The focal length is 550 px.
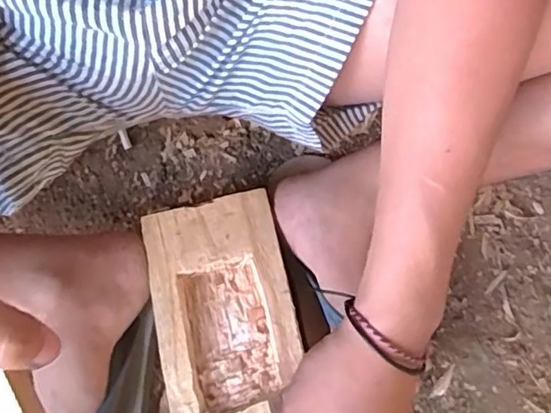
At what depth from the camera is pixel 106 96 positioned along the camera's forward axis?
34.8 cm

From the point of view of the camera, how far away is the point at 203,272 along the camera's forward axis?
50.3 cm

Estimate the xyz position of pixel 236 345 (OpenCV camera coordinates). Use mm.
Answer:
(-32, 116, 504)

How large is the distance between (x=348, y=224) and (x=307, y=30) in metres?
0.181

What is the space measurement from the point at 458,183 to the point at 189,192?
1.122 feet

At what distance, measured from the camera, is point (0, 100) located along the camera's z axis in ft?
1.117

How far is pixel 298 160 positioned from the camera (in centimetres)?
57.1

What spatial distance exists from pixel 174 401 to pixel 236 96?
0.264 metres

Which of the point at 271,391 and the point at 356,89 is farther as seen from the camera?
the point at 271,391

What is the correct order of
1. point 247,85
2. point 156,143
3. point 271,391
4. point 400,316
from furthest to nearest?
1. point 156,143
2. point 271,391
3. point 247,85
4. point 400,316

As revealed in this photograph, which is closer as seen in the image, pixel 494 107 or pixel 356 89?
pixel 494 107

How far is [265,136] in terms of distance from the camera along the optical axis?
1.834ft

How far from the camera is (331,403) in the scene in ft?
0.990

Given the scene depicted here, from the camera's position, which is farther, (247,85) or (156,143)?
(156,143)

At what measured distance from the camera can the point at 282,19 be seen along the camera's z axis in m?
0.325

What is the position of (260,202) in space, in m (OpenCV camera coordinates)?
(-0.012, -0.007, 0.503)

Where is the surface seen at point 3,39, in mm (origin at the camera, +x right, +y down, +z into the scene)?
(-158, -98, 318)

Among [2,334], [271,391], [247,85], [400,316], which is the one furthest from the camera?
[271,391]

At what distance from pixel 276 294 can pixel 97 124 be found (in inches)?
8.41

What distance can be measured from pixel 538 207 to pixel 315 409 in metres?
0.363

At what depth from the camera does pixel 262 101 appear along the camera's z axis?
1.183 feet

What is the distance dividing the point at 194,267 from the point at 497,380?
0.298 metres

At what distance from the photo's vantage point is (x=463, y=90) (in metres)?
0.255
